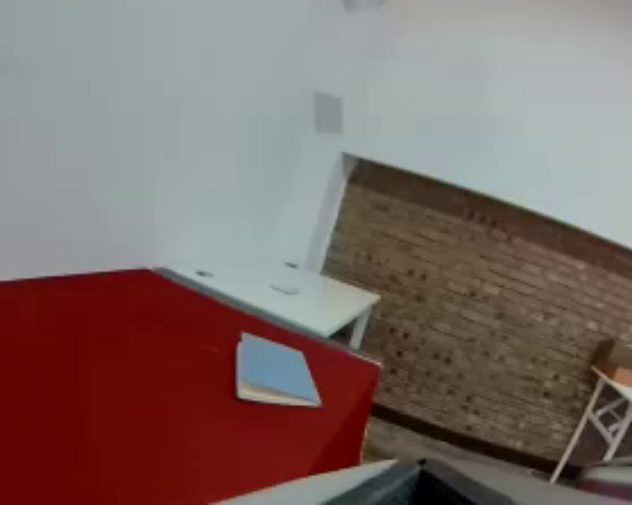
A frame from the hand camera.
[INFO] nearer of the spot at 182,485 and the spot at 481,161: the spot at 182,485
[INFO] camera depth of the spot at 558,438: 5 feet
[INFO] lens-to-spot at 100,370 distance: 2 feet
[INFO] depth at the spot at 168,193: 4 feet
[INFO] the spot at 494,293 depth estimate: 6 feet
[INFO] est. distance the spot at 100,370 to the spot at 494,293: 6 feet
